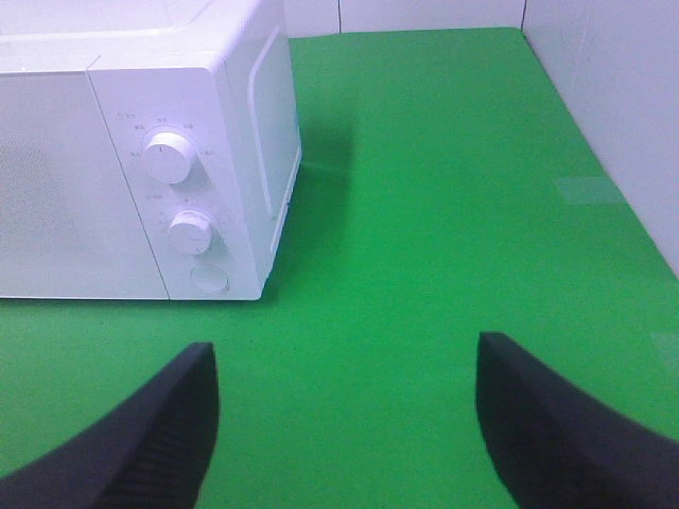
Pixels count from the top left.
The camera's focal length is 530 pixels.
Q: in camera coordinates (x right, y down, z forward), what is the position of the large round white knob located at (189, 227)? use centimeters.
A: [-12.5, -0.6, 44.3]
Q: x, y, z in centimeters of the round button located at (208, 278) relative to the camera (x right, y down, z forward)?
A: [-12.3, 4.1, 49.9]
